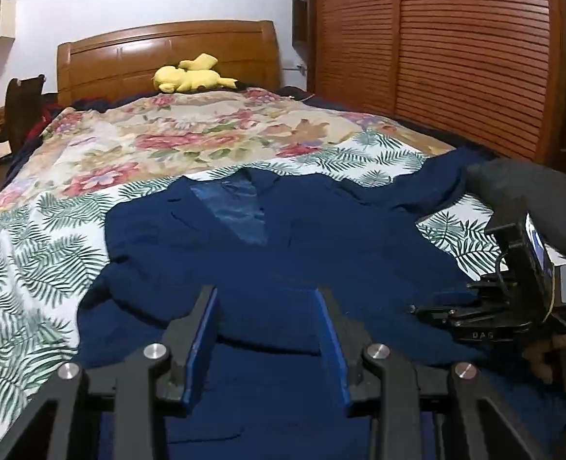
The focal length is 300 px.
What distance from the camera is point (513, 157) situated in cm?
69.7

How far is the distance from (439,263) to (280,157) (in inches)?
19.27

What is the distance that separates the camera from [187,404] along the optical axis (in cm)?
6.3

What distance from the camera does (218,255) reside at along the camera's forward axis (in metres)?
0.39

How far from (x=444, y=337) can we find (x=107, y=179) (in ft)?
2.44

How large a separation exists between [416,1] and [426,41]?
0.577ft

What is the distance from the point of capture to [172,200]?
0.51 m

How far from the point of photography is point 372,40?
1.11 meters

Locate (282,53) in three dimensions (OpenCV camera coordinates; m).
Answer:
(0.010, -1.269, 1.895)

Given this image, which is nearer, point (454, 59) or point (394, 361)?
point (394, 361)

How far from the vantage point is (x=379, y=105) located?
1216 mm

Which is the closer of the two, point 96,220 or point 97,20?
point 96,220

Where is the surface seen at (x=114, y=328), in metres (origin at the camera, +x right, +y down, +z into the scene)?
(-0.173, 0.105, 0.263)

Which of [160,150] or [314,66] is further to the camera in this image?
[314,66]

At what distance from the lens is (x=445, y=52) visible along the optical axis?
80.4cm

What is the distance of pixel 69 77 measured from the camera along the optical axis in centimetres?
128.5
